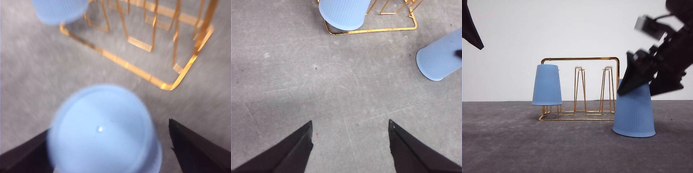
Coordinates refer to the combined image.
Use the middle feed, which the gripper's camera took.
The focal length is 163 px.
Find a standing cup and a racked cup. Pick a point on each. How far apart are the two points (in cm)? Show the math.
Standing cup: at (440, 59), depth ≈ 32.7 cm
Racked cup: at (344, 12), depth ≈ 25.7 cm
Difference in the image plane ≈ 19.6 cm
Depth difference = 32.7 − 25.7 = 7.0 cm
Distance = √(difference in the image plane² + depth difference²) = √(19.6² + 7.0²) = 20.8 cm
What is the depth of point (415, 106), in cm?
33.4
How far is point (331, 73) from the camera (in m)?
0.298
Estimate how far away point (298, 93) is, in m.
0.268
